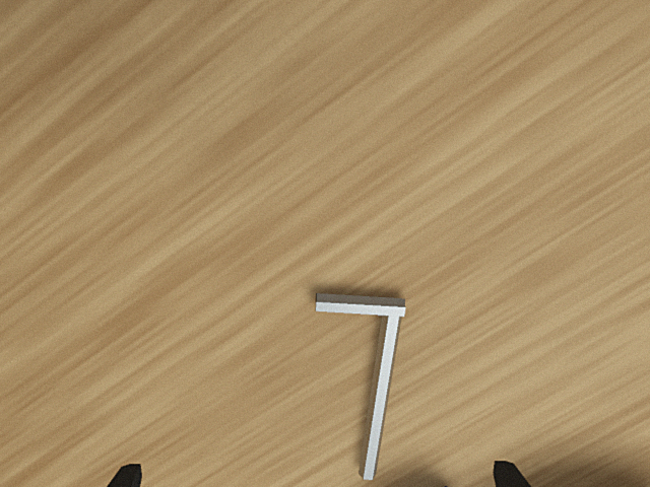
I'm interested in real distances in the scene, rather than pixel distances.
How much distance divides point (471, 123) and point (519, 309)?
75mm

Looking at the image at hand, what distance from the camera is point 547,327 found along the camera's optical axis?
27.1cm

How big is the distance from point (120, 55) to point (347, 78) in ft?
0.230

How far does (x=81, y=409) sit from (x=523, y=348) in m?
0.171

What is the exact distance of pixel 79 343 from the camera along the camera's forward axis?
0.265m

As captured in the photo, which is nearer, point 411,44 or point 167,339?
point 411,44

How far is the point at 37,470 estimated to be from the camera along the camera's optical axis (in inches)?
11.47

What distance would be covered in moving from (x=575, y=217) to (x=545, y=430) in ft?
0.310

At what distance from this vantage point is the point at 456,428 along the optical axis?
0.953ft

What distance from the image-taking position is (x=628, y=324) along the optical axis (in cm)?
27.2

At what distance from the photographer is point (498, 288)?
262 mm

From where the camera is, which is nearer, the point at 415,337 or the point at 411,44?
the point at 411,44

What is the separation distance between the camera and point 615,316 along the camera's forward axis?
270mm

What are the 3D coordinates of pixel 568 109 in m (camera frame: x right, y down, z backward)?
(0.078, -0.043, -0.234)

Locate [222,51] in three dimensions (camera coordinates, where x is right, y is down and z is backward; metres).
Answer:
(-0.031, -0.059, -0.221)

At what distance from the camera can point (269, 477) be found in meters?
0.298
